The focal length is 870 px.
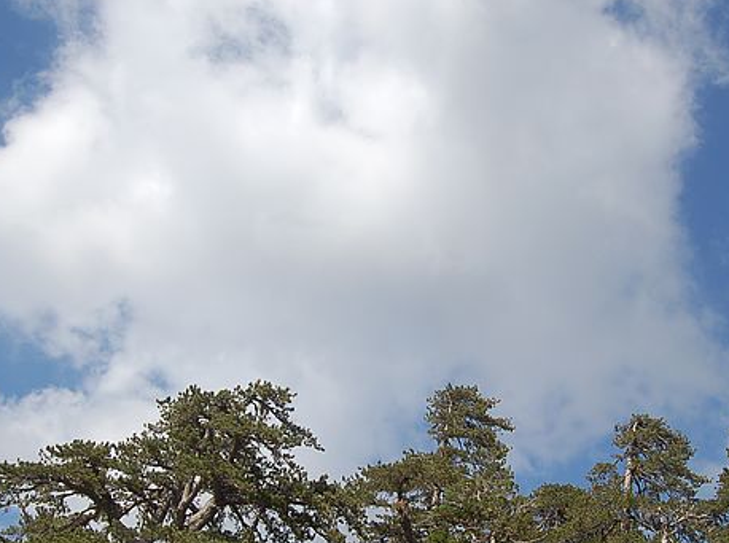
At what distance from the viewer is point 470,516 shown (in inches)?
1000

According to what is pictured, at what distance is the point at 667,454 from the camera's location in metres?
32.4

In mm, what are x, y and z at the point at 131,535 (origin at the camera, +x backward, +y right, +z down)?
(-24548, -6693, 7631)

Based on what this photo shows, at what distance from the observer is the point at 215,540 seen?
2297cm

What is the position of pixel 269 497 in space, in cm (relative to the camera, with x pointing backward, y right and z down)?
(-2743, -304, 731)

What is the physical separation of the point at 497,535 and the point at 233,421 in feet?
30.1

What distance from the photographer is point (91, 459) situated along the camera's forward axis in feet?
87.1

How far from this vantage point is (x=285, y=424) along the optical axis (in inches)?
1144

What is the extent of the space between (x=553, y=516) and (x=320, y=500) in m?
12.1

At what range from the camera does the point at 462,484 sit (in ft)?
88.3

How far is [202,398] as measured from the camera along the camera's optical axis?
29.2 m

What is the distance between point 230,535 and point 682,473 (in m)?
17.5

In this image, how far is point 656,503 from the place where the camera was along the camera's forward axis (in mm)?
30352

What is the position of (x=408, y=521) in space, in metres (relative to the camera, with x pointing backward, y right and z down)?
(-32.08, 1.67, 9.53)

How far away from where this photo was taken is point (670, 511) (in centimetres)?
2925
